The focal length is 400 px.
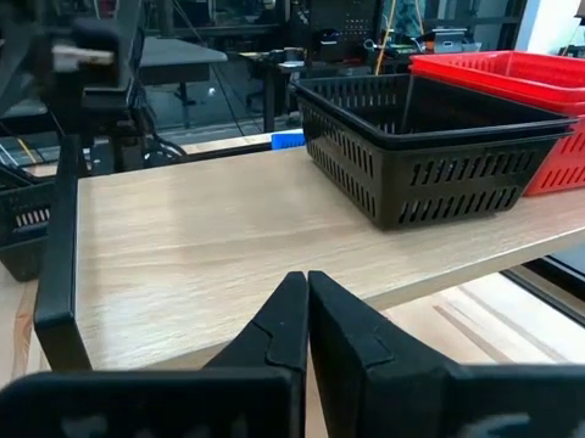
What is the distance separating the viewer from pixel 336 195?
0.880 ft

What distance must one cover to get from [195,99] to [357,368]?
144.13 inches

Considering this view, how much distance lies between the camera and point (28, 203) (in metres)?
0.53

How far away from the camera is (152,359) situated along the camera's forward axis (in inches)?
5.69

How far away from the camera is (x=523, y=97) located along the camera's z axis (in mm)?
238

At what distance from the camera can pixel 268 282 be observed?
186 millimetres

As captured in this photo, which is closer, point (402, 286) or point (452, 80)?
point (402, 286)

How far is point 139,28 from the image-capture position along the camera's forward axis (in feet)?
1.20

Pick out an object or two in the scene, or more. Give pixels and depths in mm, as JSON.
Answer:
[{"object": "black basket", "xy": [423, 146], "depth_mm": 187}, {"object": "red basket", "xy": [557, 104], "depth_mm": 222}]

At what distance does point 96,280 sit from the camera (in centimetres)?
18.5

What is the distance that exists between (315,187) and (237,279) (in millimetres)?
111

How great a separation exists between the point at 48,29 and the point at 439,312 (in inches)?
16.84

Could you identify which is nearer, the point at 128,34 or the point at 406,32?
the point at 128,34

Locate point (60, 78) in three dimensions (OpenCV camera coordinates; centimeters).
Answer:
(-20.2, -12.2, 33.6)

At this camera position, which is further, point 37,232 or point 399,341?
point 37,232

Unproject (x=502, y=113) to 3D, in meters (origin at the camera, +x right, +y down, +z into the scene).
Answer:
(0.126, -0.063, 0.244)

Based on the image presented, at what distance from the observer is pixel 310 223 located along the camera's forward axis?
235 mm

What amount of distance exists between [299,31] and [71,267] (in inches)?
114.02
